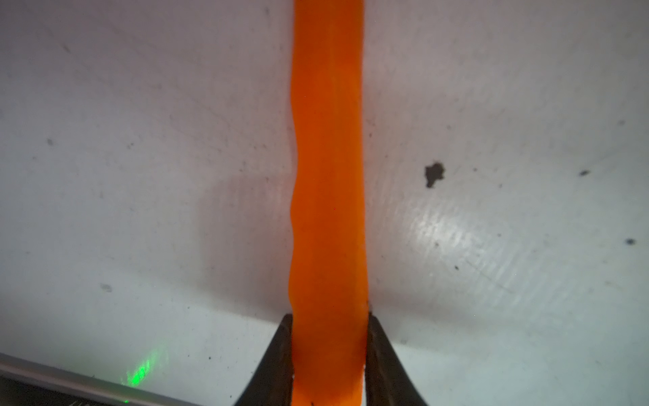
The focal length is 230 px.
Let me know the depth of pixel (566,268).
Approximately 7.8 centimetres
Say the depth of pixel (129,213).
Approximately 8.7 centimetres
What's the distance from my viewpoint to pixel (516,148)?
Approximately 6.5 centimetres
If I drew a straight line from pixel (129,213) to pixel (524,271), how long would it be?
Approximately 14.7 centimetres
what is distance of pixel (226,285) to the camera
Approximately 9.6 centimetres
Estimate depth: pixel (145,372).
Approximately 12.7 centimetres
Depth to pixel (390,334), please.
Approximately 9.8 centimetres
